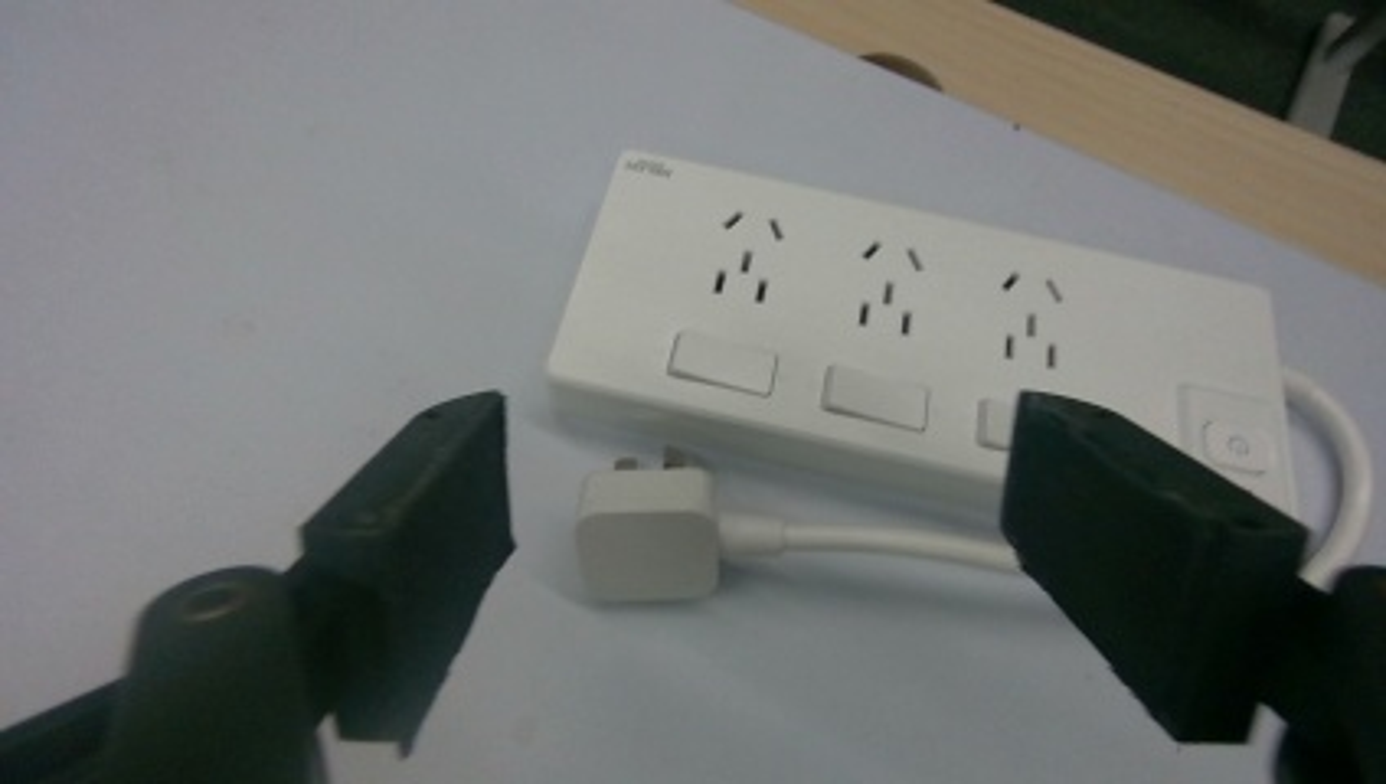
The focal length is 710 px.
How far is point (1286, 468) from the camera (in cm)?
19.8
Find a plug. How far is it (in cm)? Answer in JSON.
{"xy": [645, 534], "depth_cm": 17.4}
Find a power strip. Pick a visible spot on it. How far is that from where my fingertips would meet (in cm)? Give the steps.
Where the fingertips would meet: pixel (747, 445), depth ~ 11.2 cm
Power strip: pixel (916, 347), depth ~ 20.8 cm
Forward = object depth - fingertip depth = 20.8 - 11.2 = 9.6 cm
Right of the fingertips ~ 5.7 cm
Down from the fingertips ~ -2.2 cm
Straight-line distance = sqrt(forward**2 + right**2 + down**2) = sqrt(9.6**2 + 5.7**2 + (-2.2)**2) = 11.4 cm
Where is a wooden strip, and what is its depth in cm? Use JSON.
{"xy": [1126, 112], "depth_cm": 32.2}
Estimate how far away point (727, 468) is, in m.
0.21
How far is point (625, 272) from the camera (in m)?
0.21
